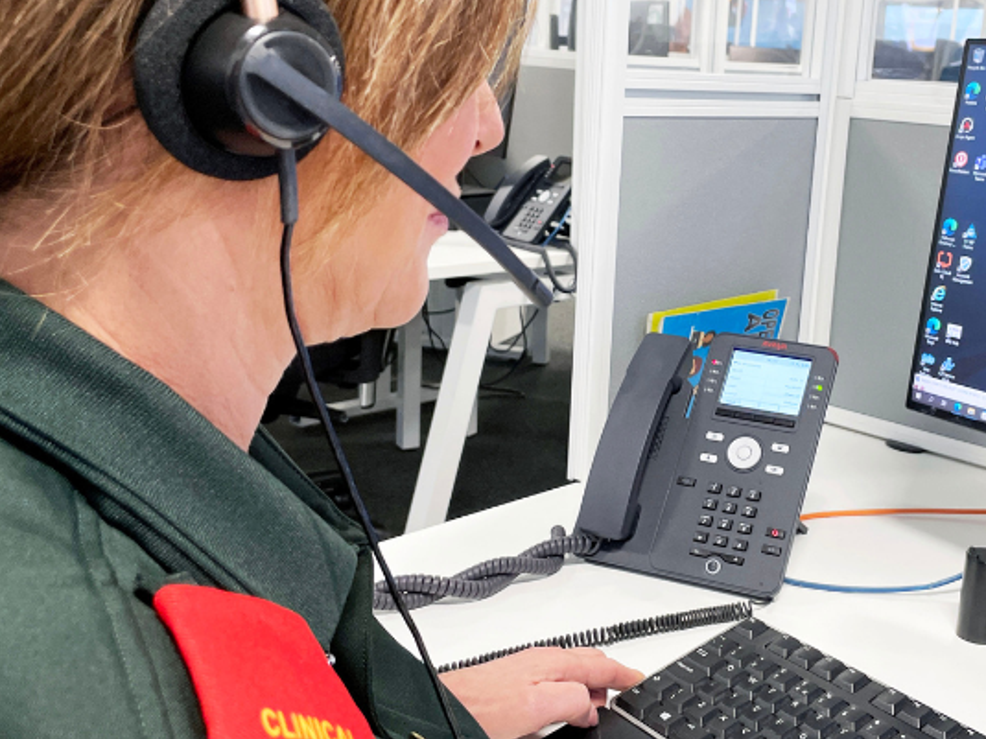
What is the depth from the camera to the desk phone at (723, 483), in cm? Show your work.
Opposite edges: (731, 333), (673, 580)
Physical size across the line of sight: about 21.8 cm
Size in the image = sqrt((731 - 673)^2 + (580 - 333)^2) = 254 px
Focal length: about 1030 px
Distance from the camera = focal length * physical size / size in the image = 1030 * 21.8 / 254 = 88.4 cm
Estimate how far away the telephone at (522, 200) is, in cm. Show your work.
Opposite edges: (536, 155), (536, 245)
Physical size across the line of sight: about 21.3 cm
Size in the image = 245 - 155 = 90 px
Distance from the camera = focal length * physical size / size in the image = 1030 * 21.3 / 90 = 243.8 cm
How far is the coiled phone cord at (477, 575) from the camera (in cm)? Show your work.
Opposite edges: (375, 609), (600, 539)
Physical size across the line of sight: about 18.8 cm
Size in the image = sqrt((600 - 375)^2 + (609 - 539)^2) = 236 px
Distance from the camera = focal length * physical size / size in the image = 1030 * 18.8 / 236 = 82.1 cm
